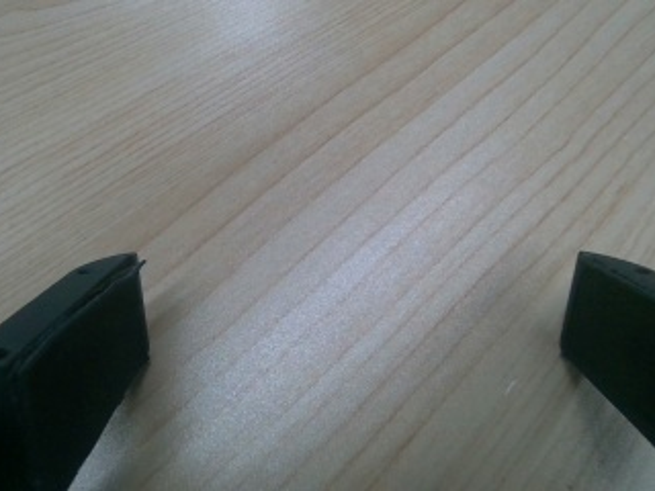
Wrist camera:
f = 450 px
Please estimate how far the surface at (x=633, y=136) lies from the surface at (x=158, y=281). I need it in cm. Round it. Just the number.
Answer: 13
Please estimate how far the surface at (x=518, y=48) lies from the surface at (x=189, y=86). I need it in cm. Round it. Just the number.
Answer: 10
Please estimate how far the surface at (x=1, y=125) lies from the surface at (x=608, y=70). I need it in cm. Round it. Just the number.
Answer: 18
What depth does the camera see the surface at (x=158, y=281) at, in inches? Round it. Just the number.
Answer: 4
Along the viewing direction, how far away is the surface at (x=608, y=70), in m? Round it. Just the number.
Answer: 0.14
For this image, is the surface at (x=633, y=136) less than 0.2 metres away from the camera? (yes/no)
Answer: yes
